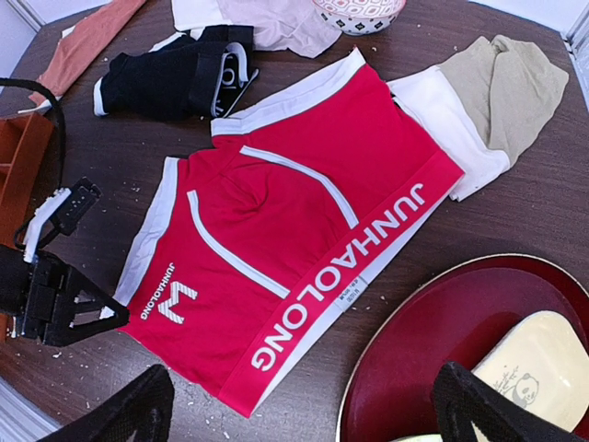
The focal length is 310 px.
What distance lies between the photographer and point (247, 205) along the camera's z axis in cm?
28.6

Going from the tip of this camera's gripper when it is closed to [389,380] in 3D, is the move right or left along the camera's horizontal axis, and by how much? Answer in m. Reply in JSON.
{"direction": "right", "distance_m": 0.079}

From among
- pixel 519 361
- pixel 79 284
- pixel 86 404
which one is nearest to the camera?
pixel 79 284

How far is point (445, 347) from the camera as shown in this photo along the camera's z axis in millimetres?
245

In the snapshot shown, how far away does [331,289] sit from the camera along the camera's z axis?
270mm

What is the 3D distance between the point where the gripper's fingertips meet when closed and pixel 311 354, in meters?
0.182

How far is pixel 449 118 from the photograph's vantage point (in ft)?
0.979

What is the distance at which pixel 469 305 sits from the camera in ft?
0.827

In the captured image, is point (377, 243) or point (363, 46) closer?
point (377, 243)

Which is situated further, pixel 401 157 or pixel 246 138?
pixel 246 138

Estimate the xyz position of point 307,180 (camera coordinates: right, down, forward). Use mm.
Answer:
(8, -35, 289)

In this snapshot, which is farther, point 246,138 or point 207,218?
point 246,138

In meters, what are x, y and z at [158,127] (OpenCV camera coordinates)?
(-0.169, -0.110, 0.341)

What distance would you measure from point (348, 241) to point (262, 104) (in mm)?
177

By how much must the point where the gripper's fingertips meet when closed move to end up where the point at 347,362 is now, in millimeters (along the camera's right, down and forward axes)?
(41, 73, 164)

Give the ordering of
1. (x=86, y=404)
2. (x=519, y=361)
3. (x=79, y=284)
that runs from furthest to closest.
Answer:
(x=86, y=404)
(x=519, y=361)
(x=79, y=284)

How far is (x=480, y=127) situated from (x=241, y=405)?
1.228ft

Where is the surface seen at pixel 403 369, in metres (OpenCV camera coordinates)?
(0.093, 0.134, 0.245)

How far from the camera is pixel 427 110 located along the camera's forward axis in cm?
30.4

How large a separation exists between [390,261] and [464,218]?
8.7 cm

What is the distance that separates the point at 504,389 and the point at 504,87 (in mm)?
334

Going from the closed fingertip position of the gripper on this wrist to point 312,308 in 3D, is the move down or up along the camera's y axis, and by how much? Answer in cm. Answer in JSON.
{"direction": "down", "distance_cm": 2.5}

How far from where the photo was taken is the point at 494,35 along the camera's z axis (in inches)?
13.25

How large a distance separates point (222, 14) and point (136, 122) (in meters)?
0.201

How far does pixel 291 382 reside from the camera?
0.838 ft

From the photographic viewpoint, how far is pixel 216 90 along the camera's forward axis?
0.988 ft

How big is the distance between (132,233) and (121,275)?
0.048 metres
